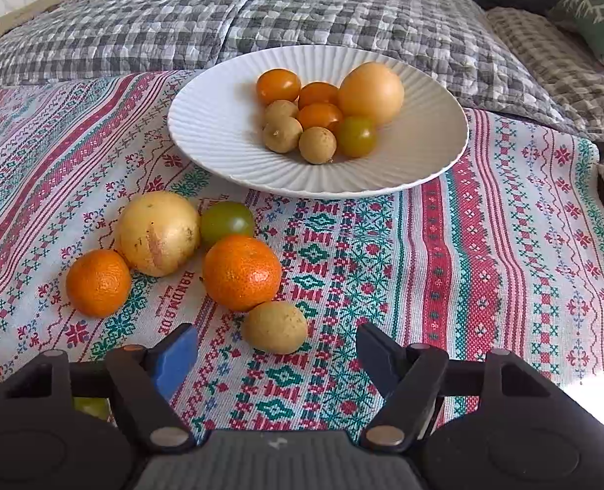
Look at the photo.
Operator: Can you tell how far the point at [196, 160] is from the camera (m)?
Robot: 0.191
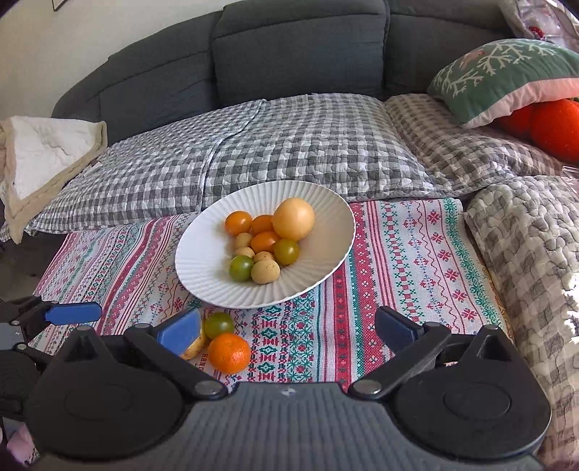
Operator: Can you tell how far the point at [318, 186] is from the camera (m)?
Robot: 0.348
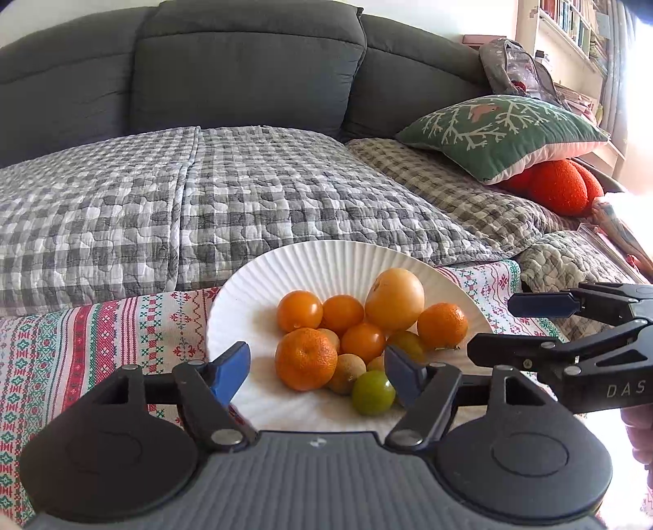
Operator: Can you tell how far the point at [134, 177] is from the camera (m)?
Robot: 0.291
